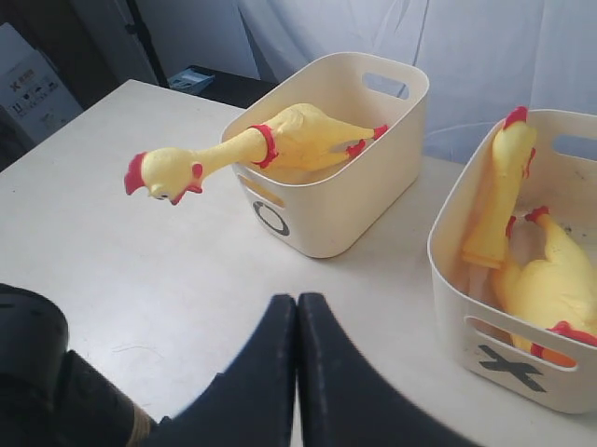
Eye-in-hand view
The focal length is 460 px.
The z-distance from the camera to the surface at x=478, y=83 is 71.0 cm.
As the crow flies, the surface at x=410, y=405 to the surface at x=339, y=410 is 1.1 cm.
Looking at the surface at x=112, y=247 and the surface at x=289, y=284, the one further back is the surface at x=112, y=247.
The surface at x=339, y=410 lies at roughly 6.7 cm from the camera.
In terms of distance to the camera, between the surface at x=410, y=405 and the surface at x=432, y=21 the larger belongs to the surface at x=432, y=21.
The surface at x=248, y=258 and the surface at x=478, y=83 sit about 44.0 cm from each other.
